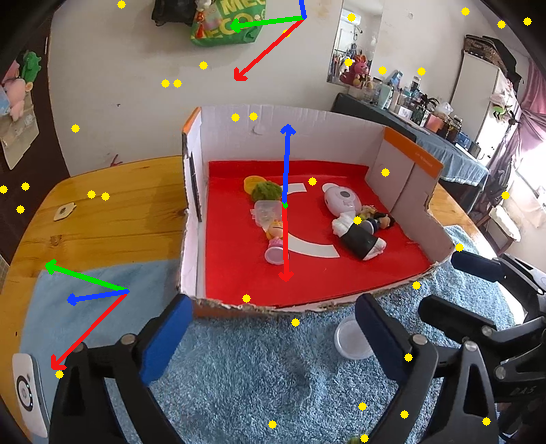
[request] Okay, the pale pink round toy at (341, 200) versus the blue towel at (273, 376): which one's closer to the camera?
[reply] the blue towel
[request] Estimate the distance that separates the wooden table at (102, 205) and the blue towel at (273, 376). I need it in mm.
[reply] 321 millimeters
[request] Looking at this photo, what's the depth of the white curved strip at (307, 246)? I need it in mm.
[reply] 219 millimeters
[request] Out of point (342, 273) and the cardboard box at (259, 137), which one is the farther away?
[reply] the cardboard box at (259, 137)
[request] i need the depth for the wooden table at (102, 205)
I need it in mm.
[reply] 239 millimeters
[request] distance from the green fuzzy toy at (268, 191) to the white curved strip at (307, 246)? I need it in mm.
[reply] 78 millimeters
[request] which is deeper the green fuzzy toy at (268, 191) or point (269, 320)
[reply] the green fuzzy toy at (268, 191)
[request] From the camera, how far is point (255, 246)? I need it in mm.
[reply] 211 millimeters
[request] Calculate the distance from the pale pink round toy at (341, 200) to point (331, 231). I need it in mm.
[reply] 42 millimeters
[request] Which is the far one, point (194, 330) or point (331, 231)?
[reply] point (331, 231)
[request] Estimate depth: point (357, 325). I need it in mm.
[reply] 163 millimeters
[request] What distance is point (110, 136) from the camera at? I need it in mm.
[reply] 858 millimeters
